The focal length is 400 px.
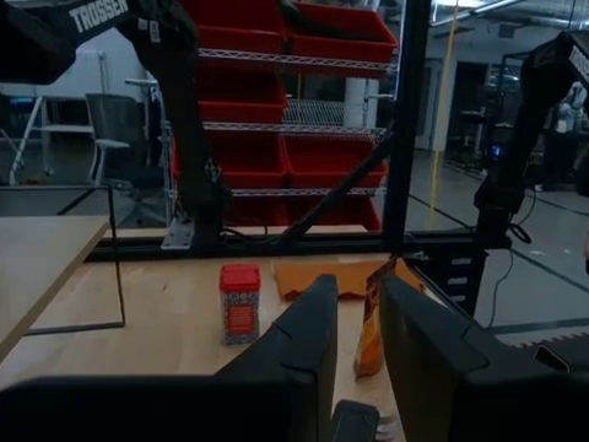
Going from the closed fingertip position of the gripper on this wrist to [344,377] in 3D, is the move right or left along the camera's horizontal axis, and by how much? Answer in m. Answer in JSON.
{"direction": "right", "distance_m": 0.035}

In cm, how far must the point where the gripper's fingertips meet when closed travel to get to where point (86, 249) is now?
34.7

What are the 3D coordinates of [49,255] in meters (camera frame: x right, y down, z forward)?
(-0.207, 0.030, 0.351)

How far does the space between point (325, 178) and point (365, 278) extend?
1.507 metres

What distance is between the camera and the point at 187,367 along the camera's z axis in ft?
1.415

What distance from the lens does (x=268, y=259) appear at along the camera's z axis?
2.368 ft

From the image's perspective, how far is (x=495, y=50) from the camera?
4.307m

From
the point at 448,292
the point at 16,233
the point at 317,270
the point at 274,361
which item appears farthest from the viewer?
the point at 448,292

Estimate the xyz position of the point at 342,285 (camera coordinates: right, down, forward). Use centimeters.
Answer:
(7.6, 10.0, 61.2)

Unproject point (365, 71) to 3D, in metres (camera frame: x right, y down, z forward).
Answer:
(0.381, -0.799, 2.109)

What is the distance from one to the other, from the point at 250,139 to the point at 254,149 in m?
0.056

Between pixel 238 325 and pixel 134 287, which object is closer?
pixel 238 325

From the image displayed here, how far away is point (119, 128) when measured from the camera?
3.178 metres

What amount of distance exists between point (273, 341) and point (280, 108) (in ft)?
6.836

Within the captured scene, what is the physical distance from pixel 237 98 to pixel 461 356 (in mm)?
2228

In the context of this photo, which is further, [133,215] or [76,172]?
[76,172]

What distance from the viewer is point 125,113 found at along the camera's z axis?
3.208m

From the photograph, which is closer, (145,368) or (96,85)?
(145,368)

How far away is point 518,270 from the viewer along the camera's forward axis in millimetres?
2648

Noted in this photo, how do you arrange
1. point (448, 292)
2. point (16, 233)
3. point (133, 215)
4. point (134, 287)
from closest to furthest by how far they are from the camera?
point (16, 233) → point (134, 287) → point (448, 292) → point (133, 215)

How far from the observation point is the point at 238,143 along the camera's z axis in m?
2.193

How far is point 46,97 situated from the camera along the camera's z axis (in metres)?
4.085

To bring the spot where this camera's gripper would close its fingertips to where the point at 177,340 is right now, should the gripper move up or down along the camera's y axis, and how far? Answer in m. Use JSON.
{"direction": "down", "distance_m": 0.122}

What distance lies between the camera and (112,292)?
59.3 cm

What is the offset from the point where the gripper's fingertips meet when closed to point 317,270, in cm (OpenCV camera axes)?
(2.1, 6.3, 55.7)

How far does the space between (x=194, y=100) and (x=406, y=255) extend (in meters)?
0.476

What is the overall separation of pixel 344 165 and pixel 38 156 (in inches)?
130.98
